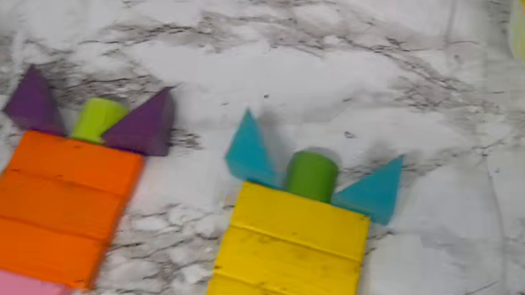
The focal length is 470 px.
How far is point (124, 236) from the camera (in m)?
0.326
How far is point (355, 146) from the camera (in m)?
0.362
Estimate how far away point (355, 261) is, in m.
0.304
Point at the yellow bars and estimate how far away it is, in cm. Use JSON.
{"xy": [289, 273], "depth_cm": 30.0}
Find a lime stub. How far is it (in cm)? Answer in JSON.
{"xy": [95, 120], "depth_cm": 35.1}
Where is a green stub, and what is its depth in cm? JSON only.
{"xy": [310, 172], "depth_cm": 33.2}
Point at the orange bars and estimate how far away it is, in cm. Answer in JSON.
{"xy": [57, 207], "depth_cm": 32.1}
